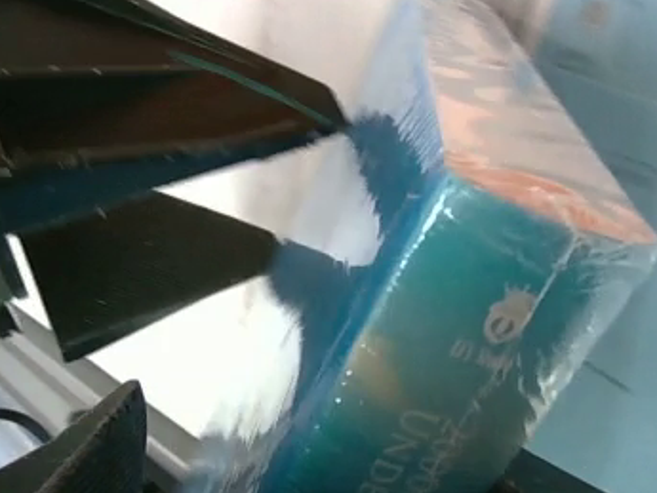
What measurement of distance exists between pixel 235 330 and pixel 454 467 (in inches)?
9.01

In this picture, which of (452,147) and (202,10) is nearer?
(452,147)

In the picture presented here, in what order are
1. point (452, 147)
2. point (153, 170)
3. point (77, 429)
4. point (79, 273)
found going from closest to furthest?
point (452, 147)
point (77, 429)
point (153, 170)
point (79, 273)

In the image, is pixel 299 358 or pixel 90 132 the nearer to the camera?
pixel 299 358

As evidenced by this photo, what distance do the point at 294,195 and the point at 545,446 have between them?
0.431 ft

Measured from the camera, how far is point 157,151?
0.146 meters

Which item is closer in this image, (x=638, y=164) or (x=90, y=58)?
(x=90, y=58)

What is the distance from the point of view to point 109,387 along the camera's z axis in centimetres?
39.7

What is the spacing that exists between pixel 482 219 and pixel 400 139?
0.120ft

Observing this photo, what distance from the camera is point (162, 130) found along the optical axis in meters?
0.155

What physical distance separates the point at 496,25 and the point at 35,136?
111 mm

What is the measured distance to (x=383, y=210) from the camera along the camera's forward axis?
0.101m

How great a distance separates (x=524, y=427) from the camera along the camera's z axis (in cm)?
8.9

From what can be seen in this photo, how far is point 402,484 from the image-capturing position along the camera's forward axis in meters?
0.092

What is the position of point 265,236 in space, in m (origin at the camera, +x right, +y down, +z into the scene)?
(-0.021, -0.003, 0.251)

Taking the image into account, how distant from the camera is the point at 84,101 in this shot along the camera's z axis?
0.153m

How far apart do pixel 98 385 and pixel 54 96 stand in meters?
0.290

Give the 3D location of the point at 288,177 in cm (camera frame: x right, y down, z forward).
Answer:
(-1.6, -2.6, 28.8)

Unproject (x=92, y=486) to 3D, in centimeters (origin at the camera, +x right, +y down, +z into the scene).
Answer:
(-3.3, 3.4, 10.1)

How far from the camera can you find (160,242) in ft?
0.791

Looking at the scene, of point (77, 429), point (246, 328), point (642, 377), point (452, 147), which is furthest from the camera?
point (246, 328)

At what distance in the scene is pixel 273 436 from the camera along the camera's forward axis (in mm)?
108

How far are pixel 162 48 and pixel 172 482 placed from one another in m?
0.236
